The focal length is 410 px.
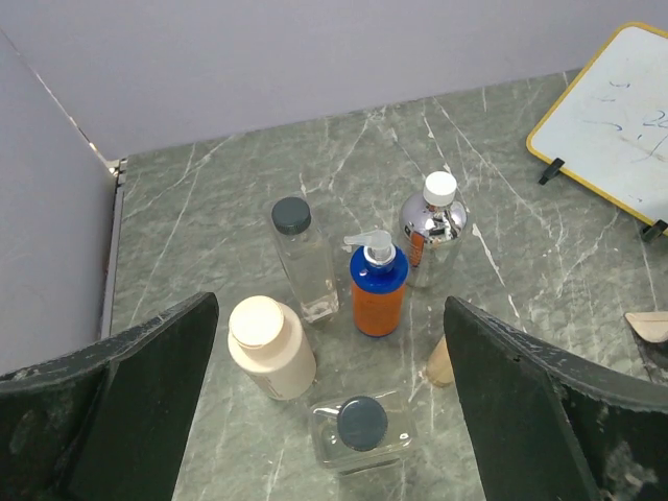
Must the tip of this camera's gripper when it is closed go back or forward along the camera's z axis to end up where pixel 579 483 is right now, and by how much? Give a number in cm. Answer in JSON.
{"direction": "back", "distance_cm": 8.3}

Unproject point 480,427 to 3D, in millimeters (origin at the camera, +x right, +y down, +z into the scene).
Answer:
(40, 47, 110)

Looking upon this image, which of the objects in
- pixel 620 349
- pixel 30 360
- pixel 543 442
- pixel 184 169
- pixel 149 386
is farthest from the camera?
pixel 184 169

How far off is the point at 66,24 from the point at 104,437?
0.612 metres

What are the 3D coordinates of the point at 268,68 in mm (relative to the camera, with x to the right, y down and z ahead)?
(-96, -278, 612)

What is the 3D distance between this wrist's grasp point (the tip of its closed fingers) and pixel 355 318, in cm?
34.1

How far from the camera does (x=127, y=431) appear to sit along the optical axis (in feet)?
0.292

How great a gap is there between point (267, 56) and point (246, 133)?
0.456ft

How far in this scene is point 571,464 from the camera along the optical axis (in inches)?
2.61

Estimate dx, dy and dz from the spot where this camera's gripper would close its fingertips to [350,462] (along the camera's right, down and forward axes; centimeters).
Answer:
(1.1, 13.5, 14.9)

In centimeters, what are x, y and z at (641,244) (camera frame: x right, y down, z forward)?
(40.5, -1.1, 53.1)

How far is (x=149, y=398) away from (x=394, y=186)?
54.7 cm

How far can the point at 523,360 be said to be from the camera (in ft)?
0.284

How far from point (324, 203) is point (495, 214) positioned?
0.800 feet

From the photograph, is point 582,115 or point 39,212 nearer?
point 39,212

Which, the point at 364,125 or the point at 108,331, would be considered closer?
the point at 108,331

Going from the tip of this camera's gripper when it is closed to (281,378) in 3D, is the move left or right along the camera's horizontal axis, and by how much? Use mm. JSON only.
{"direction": "left", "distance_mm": 50}

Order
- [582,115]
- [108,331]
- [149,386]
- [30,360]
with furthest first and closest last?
1. [582,115]
2. [108,331]
3. [30,360]
4. [149,386]

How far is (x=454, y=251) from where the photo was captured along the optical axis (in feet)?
1.513

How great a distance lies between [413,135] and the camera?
0.663m

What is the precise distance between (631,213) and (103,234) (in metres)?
0.750

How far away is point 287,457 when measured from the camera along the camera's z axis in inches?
16.97

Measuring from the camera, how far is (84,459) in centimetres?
7.4

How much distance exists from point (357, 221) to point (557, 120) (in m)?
0.321

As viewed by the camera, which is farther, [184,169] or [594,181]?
[184,169]

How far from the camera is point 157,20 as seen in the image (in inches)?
20.66

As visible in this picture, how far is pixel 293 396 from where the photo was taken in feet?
1.491
